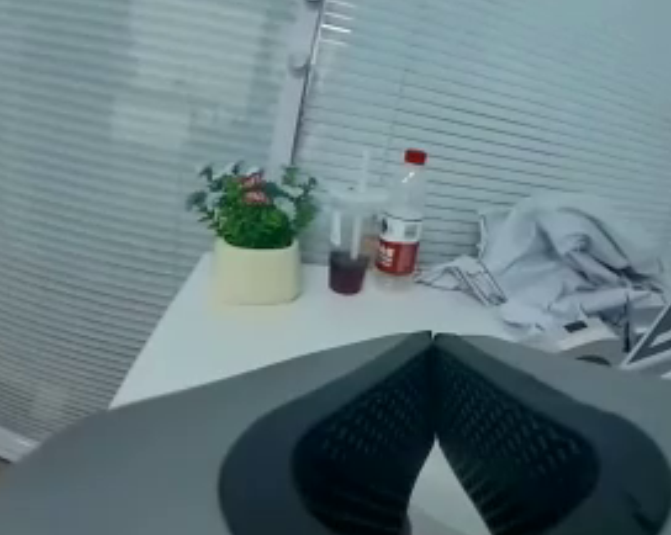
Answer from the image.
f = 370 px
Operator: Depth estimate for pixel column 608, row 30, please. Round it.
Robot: Approximately 19 in
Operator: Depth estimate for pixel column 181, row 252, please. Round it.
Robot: Approximately 26 in
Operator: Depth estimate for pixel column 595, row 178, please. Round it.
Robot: Approximately 25 in
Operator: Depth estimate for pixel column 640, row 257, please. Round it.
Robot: Approximately 20 in
